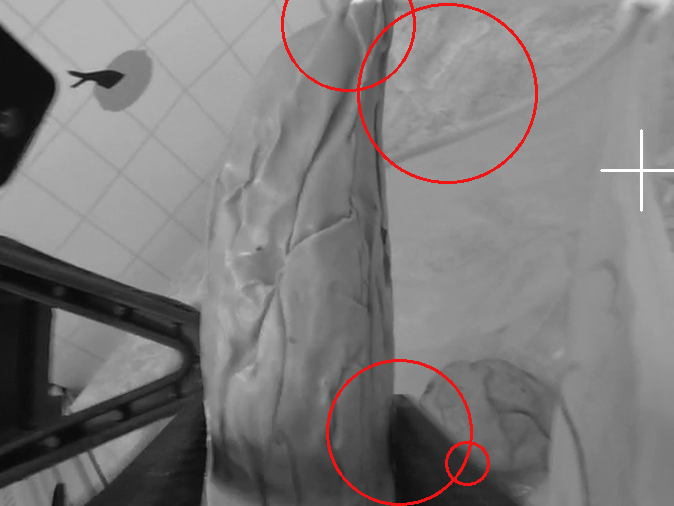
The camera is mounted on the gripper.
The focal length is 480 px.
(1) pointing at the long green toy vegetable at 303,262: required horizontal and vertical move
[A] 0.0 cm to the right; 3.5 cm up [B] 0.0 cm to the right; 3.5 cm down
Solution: [A]
